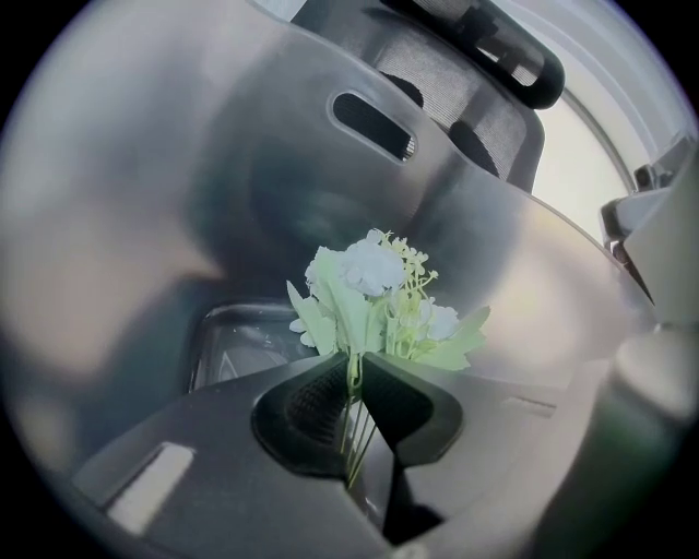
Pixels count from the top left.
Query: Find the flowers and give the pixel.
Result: [377, 283]
